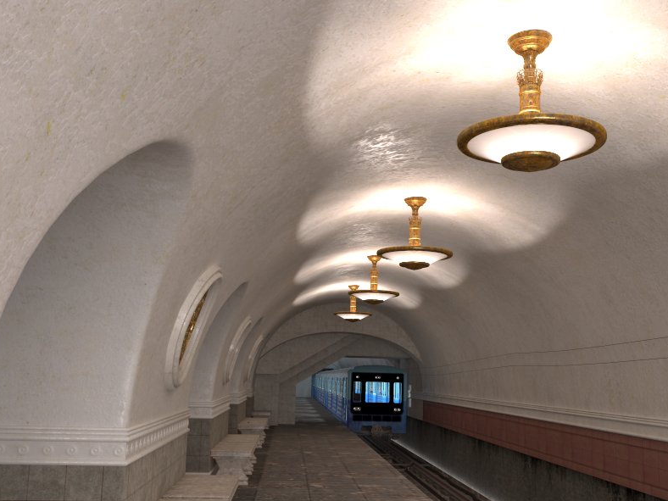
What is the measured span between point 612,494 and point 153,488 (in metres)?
6.78

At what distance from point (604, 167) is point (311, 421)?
21876 mm

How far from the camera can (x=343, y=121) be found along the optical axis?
6.17 m

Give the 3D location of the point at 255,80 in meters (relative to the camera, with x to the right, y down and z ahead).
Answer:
(-0.44, -0.95, 4.23)

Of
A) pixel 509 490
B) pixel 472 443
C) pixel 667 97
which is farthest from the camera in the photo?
pixel 472 443

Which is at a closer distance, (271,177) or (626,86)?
(626,86)

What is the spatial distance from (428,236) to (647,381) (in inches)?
172

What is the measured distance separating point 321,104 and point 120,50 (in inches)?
111

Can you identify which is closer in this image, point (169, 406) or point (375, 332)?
point (169, 406)

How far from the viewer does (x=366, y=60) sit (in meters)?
5.08

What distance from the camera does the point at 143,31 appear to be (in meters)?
2.82

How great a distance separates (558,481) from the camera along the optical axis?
1238 centimetres

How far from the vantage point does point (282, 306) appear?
18065 mm

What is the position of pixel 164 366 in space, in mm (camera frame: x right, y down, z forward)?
(-1467, 1010, 6564)

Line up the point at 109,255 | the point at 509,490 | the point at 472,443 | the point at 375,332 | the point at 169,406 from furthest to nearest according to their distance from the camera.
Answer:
the point at 375,332, the point at 472,443, the point at 509,490, the point at 169,406, the point at 109,255

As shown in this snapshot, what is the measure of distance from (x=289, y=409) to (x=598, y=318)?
17352mm

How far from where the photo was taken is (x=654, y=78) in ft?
18.0

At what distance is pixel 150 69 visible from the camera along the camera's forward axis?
3.09 meters

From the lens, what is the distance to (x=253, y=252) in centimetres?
871

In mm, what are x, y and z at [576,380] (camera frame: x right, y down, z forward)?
(3729, 1998, 11405)

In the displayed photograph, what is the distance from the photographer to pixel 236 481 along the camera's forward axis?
797 centimetres

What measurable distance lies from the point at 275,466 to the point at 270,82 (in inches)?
408

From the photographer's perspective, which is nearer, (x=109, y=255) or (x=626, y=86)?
(x=109, y=255)
